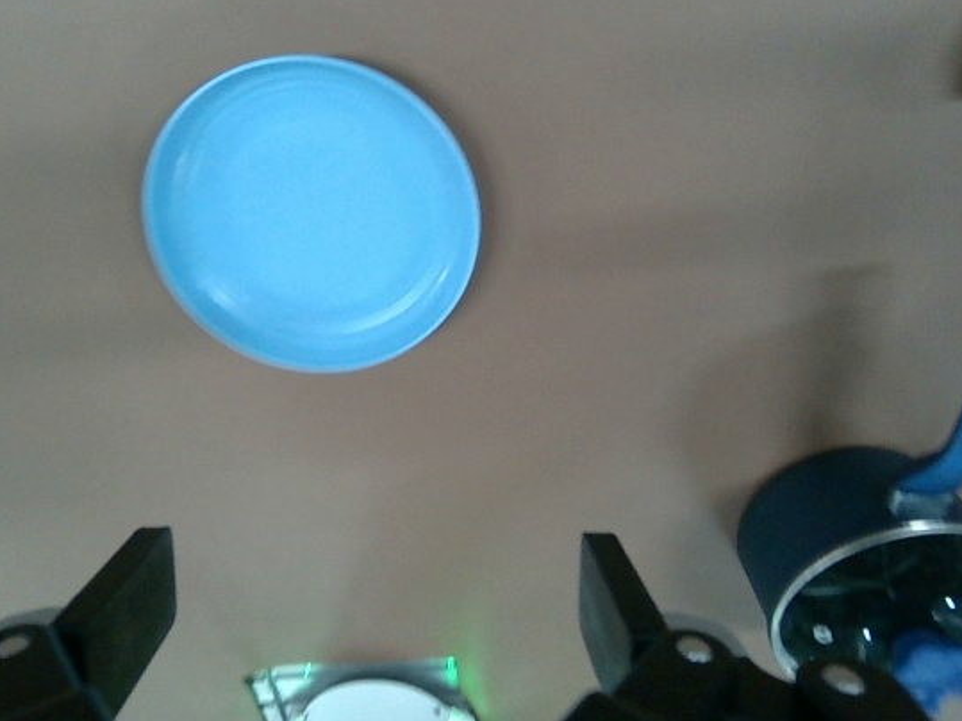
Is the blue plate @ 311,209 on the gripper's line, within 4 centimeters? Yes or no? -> no
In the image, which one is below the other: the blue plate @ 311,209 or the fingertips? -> the fingertips
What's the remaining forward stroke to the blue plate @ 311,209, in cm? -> about 27.0 centimeters
